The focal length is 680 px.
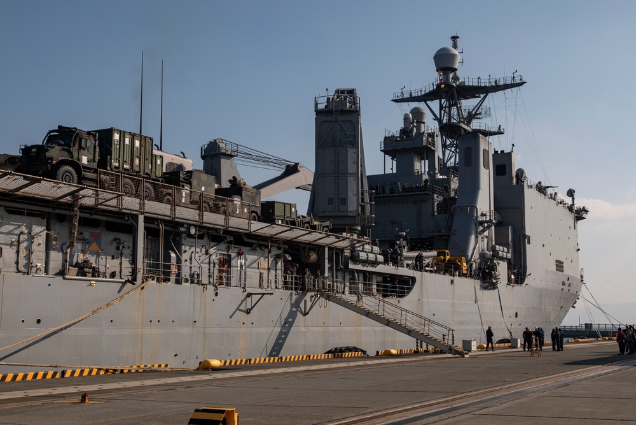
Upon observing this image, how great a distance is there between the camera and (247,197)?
27.2m

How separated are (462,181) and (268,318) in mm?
19955

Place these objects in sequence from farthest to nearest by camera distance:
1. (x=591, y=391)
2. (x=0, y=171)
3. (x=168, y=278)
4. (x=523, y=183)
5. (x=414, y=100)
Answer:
(x=414, y=100) → (x=523, y=183) → (x=168, y=278) → (x=0, y=171) → (x=591, y=391)

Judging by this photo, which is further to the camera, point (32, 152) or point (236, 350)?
point (236, 350)

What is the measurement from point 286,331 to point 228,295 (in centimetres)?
377

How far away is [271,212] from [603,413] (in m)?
18.6

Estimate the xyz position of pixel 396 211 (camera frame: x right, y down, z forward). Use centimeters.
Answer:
(512, -8, 4447)

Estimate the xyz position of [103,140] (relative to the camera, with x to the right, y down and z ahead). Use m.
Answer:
(-6.90, -2.32, 22.02)

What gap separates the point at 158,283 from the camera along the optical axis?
21.5m

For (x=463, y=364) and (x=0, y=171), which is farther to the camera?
(x=463, y=364)

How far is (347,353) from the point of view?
28844mm

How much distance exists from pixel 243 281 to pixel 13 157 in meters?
9.58

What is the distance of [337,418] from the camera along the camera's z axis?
35.1 feet

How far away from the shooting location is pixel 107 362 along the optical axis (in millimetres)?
19688

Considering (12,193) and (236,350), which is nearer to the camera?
(12,193)

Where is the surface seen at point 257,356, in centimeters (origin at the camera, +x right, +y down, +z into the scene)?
(-223, 528, 2508)

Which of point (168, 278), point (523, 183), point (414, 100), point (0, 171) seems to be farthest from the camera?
point (414, 100)

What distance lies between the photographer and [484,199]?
41781mm

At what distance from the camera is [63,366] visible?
60.5 feet

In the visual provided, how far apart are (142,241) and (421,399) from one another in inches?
469

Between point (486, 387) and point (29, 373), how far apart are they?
37.5 feet

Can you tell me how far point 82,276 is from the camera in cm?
1962

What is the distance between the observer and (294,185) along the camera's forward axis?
47250 mm
